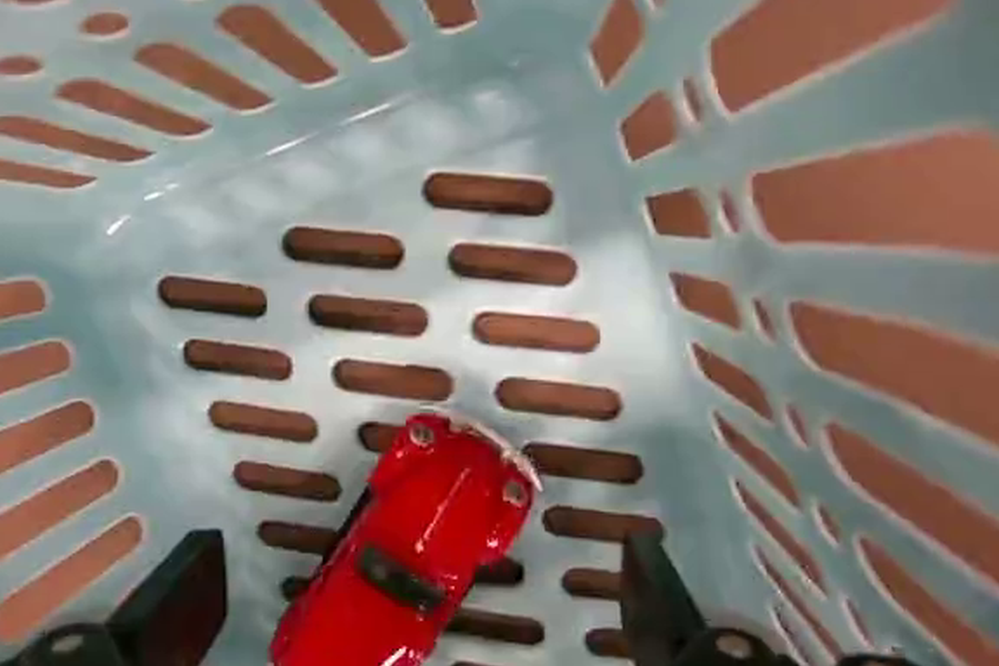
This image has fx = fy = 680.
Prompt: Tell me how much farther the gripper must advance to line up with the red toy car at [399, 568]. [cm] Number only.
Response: 1.6

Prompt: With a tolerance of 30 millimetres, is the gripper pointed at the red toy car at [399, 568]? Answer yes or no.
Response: Yes

